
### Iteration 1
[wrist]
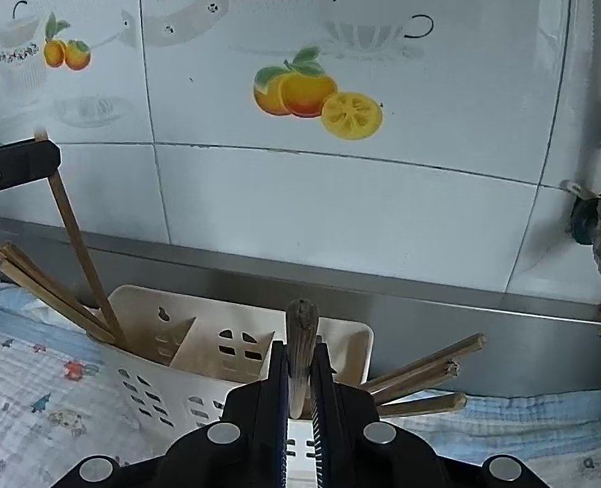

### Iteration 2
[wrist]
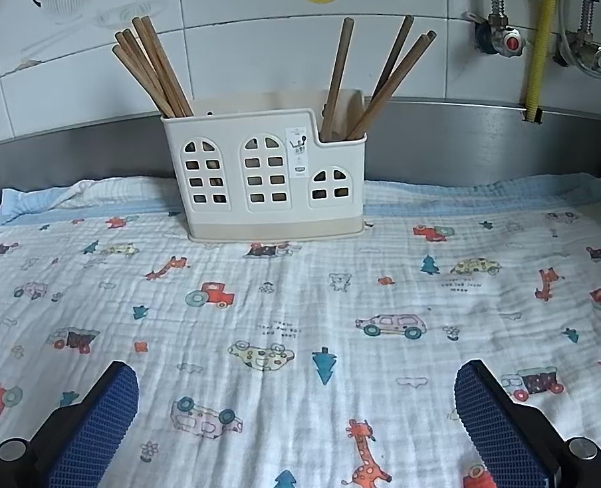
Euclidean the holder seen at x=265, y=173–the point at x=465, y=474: 30.7 cm
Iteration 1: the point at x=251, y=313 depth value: 28.6 cm
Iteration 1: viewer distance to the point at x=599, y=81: 22.6 cm
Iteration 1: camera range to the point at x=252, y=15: 26.9 cm
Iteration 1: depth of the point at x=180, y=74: 30.6 cm
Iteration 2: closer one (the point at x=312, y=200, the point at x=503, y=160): the point at x=312, y=200
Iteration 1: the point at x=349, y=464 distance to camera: 7.3 cm
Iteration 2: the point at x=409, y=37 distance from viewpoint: 44.7 cm
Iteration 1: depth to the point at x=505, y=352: 34.2 cm
